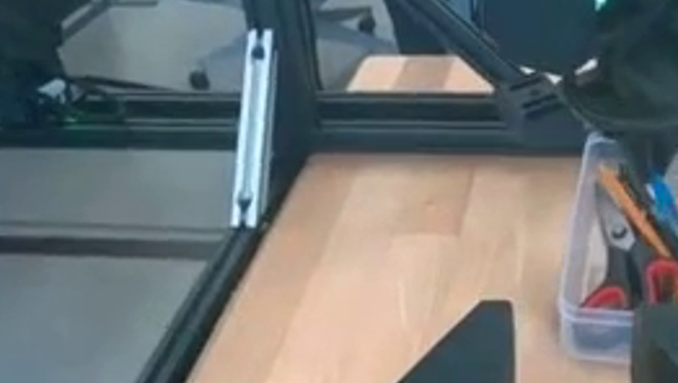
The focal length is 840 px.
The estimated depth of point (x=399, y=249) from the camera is 23.2 inches.
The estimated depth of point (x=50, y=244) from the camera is 87.6 inches.
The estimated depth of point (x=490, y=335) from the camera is 3.6 inches.
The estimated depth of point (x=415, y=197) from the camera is 25.3 inches.
